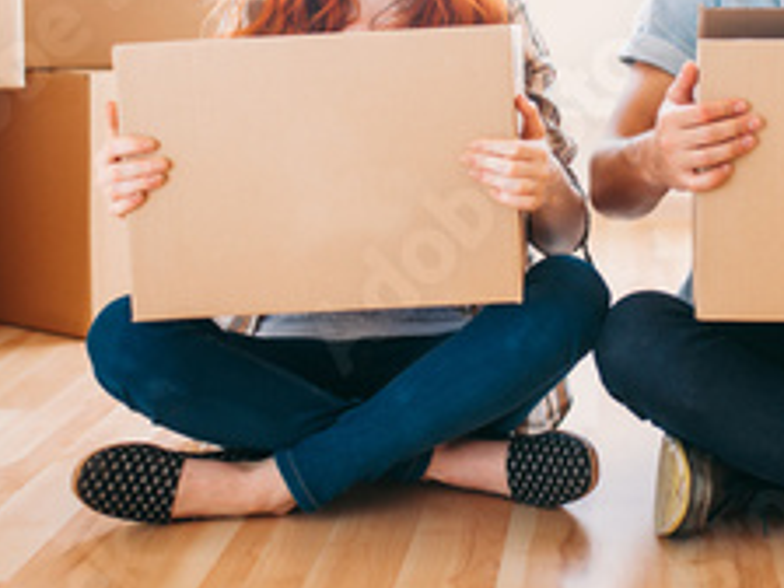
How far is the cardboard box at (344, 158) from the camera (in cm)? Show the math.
Opposite edges: (120, 132), (519, 132)
True span ≈ 31.2 cm
Apparent span = 519 − 120 = 399 px
Focal length ≈ 1380 px
Distance = focal length × true span / apparent span = 1380 × 31.2 / 399 = 107.9 cm
